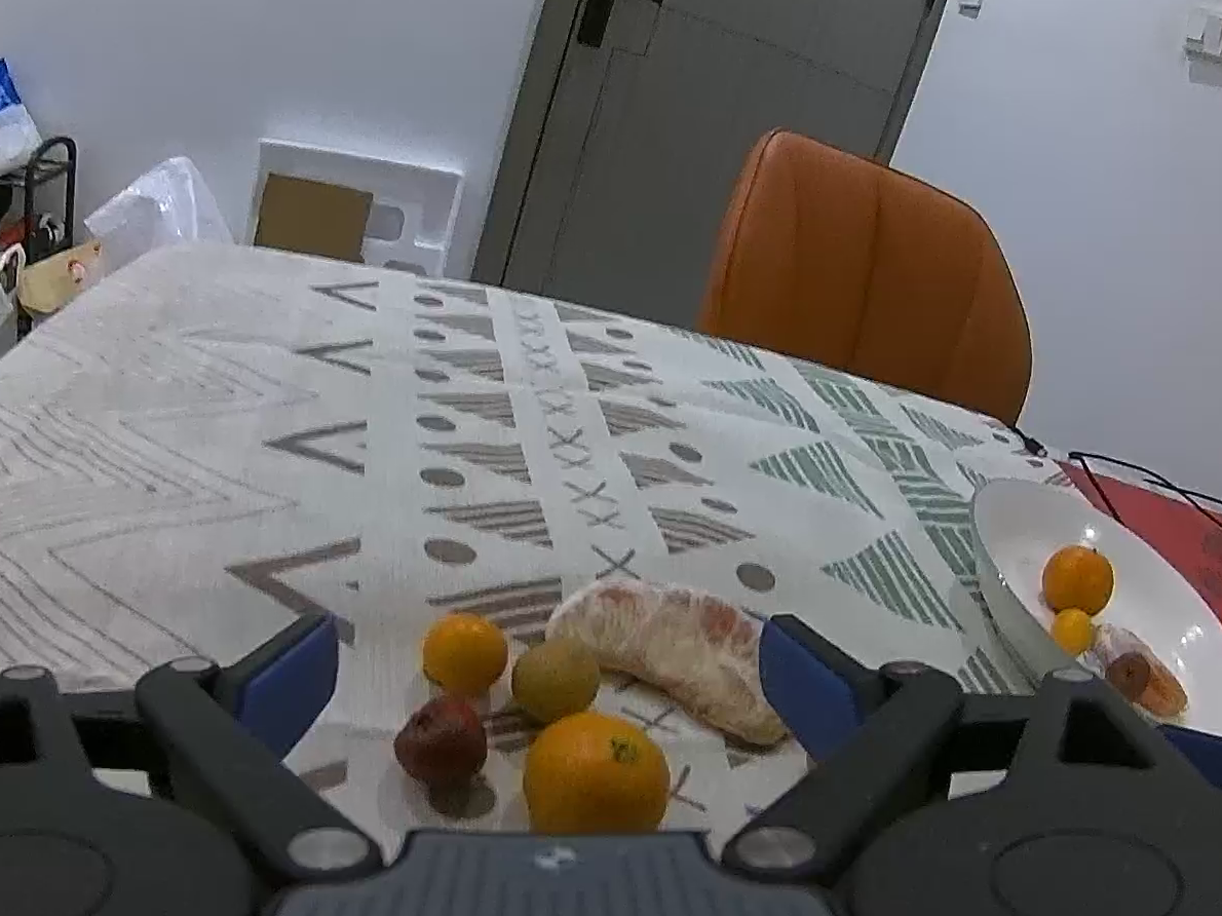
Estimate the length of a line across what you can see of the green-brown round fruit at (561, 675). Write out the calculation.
Real size ~ 2.8 cm
Edge pixels: (511, 695), (598, 662)
Apparent size = sqrt((598 - 511)**2 + (695 - 662)**2) = 93 px
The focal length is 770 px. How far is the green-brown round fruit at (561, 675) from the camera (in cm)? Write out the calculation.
Distance from the camera = focal length * real size / apparent size = 770 * 2.8 / 93 = 23.2 cm
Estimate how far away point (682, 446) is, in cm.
38.7
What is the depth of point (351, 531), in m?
0.263
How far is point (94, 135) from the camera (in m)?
1.434
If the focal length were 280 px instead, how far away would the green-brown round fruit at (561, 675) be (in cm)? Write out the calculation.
Distance from the camera = focal length * real size / apparent size = 280 * 2.8 / 93 = 8.4 cm
